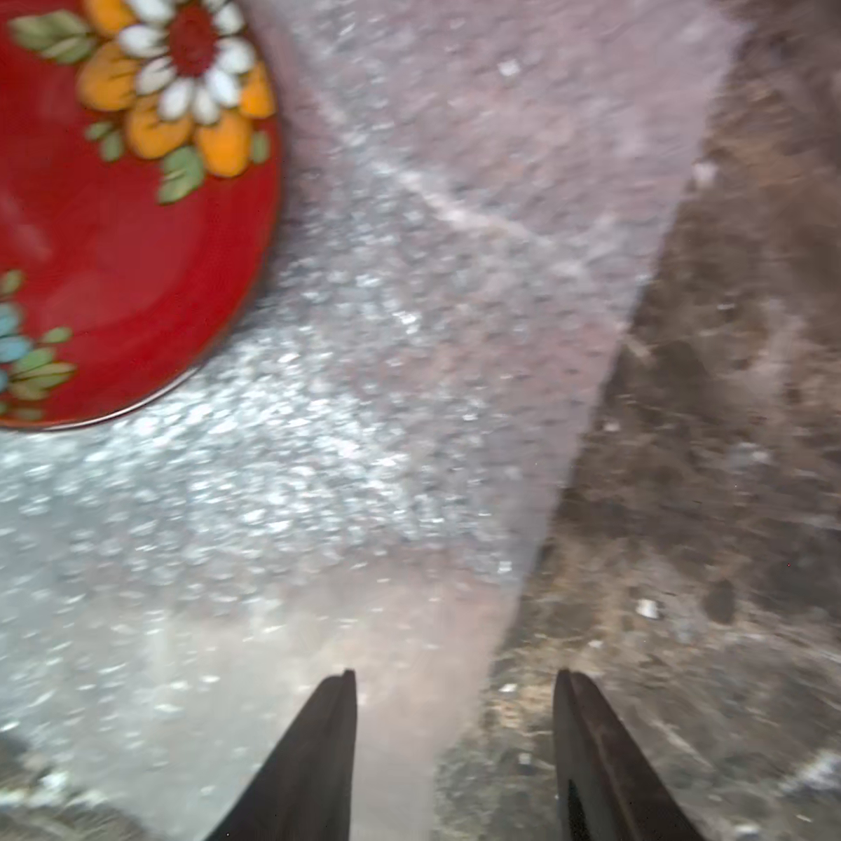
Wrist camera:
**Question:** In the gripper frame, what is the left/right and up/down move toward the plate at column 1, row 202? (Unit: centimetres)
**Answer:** left: 15.0 cm / up: 8.1 cm

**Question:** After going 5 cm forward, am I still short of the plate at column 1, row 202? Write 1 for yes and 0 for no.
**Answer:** 1

